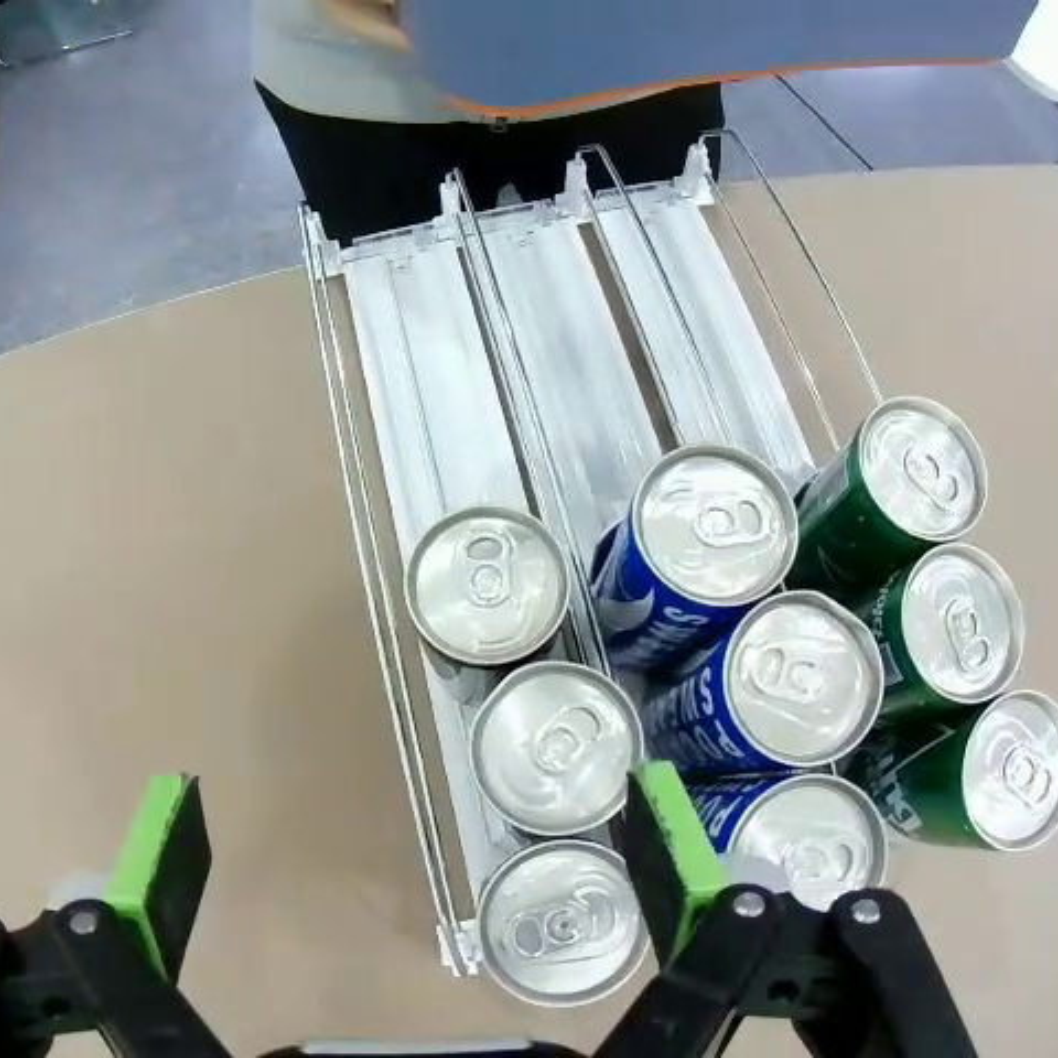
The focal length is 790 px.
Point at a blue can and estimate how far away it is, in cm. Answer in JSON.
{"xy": [706, 538], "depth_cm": 22.5}
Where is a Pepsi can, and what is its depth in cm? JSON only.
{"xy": [783, 695], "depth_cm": 20.7}
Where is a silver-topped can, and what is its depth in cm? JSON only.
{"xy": [563, 935], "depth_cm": 20.8}
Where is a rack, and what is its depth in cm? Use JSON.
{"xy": [514, 325], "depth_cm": 40.7}
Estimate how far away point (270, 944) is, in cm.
32.8
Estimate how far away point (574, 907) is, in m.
0.210
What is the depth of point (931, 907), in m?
0.299
